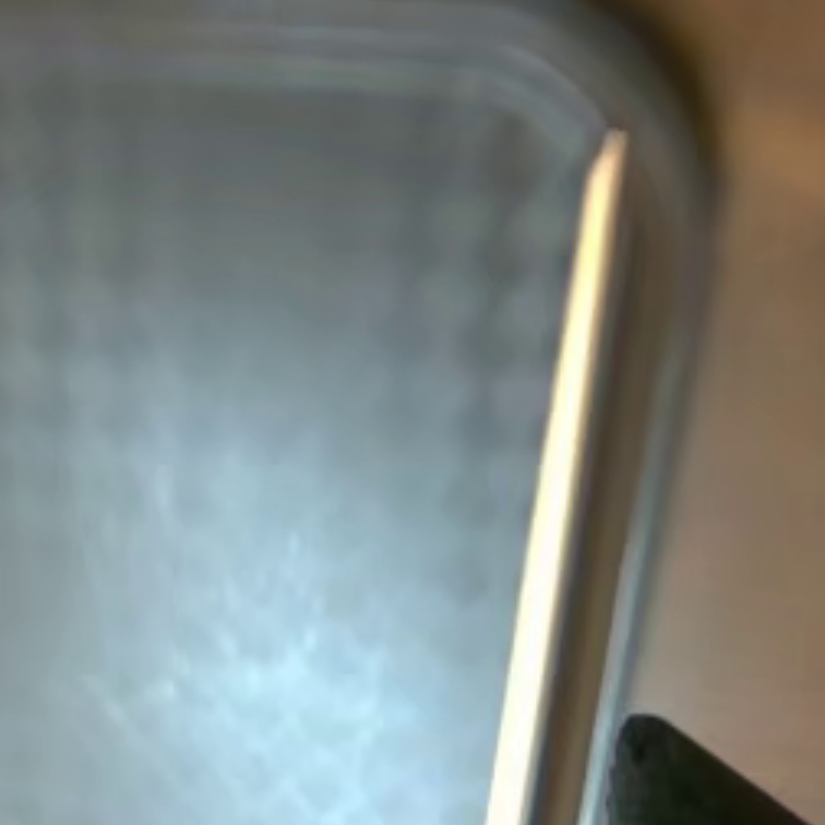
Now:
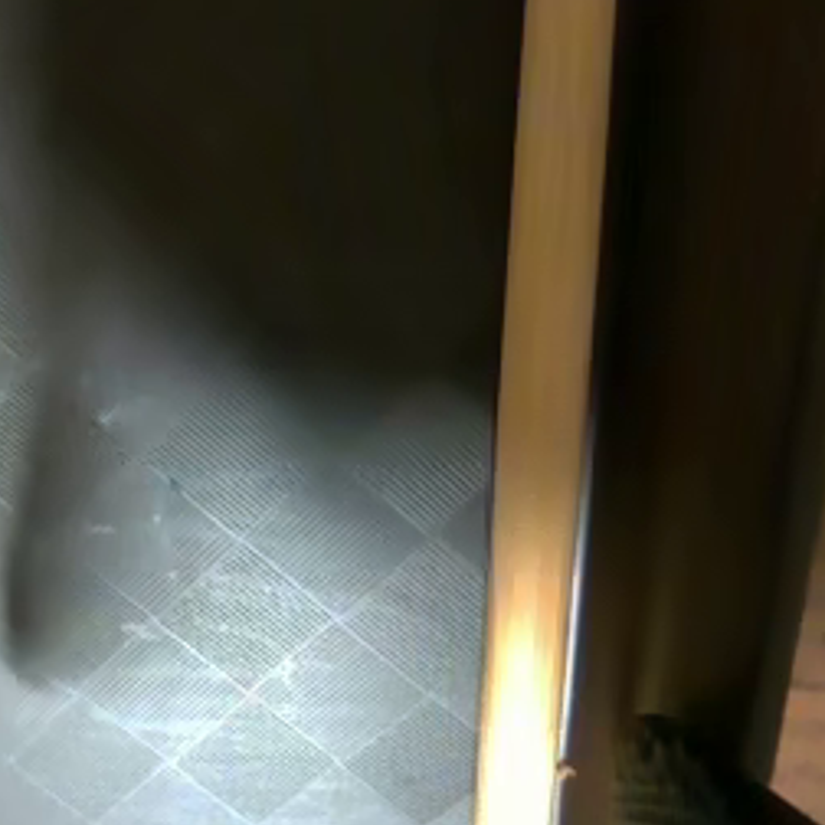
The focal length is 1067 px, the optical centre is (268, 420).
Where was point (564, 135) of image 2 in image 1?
[573, 433]
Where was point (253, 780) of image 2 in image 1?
[410, 686]
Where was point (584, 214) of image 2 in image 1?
[578, 463]
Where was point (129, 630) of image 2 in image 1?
[367, 605]
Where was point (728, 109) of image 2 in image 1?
[640, 432]
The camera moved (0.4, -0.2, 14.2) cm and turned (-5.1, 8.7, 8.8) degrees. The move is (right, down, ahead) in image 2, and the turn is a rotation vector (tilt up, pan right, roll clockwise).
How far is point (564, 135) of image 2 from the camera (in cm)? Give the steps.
Match in image 1: (573, 433)
Lens distortion: small
Without the rotation = (573, 433) rotated by (5.1, -8.7, -8.8) degrees = (397, 306)
Parallax in y = 306 − 135 = 171 px
Pixels from centre = 306 − 420 = -114 px
Depth = (focal length × move down − pixels from centre × move ahead) / parallax = (1067 × (-0.2) − (-114) × 14.2) / 171 = (-213.4 − (-1618.8)) / 171 = 1405.4 / 171 = 8.2 cm
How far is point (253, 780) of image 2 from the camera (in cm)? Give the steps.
Match in image 1: (410, 686)
Lens distortion: small
Without the rotation = (410, 686) rotated by (5.1, -8.7, -8.8) degrees = (277, 573)
Parallax in y = 573 − 780 = -207 px
Pixels from centre = 573 − 420 = 153 px
Depth = (focal length × move down − pixels from centre × move ahead) / parallax = (1067 × (-0.2) − 153 × 14.2) / (-207) = (-213.4 − 2172.6) / (-207) = -2386 / (-207) = 11.5 cm
